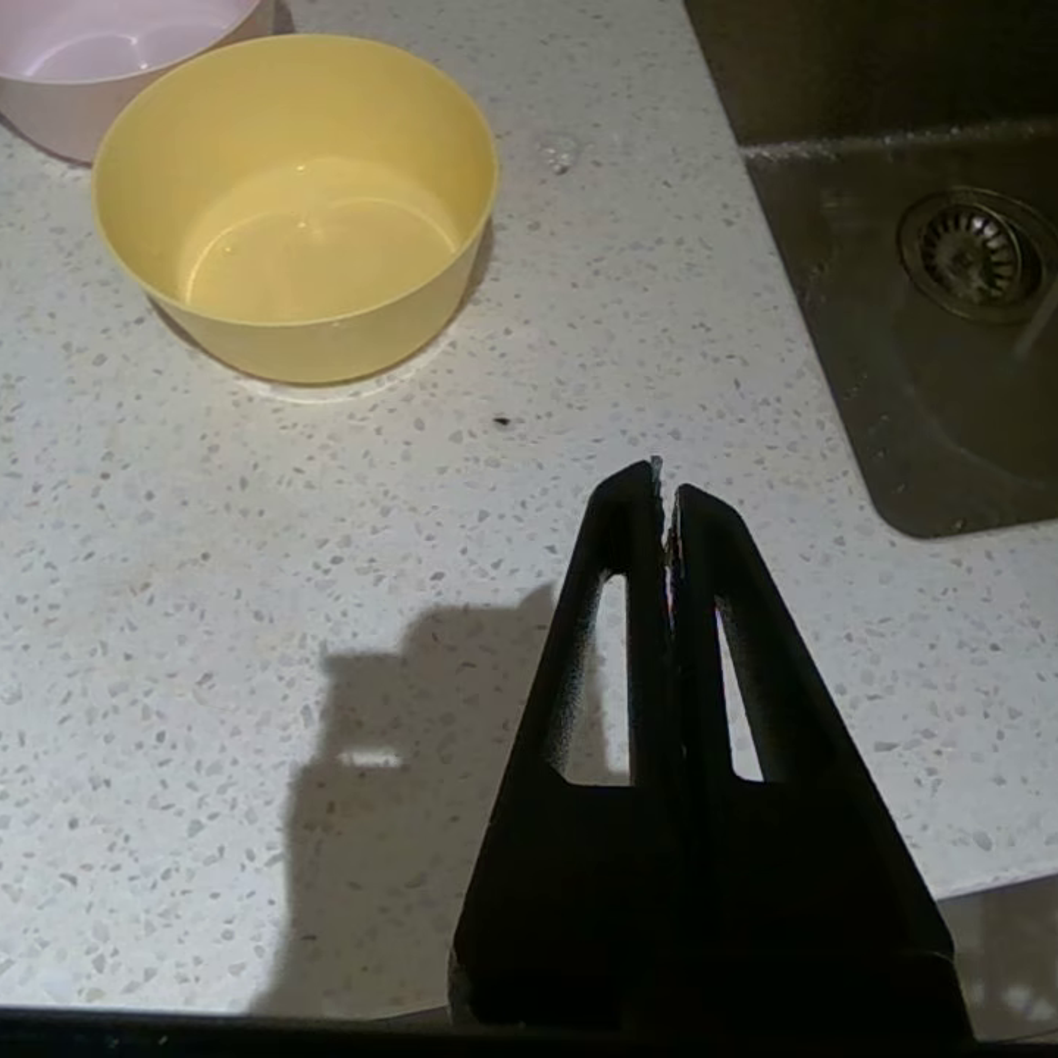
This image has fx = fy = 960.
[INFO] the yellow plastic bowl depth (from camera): 33.8 centimetres
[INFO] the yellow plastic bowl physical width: 12.1 centimetres
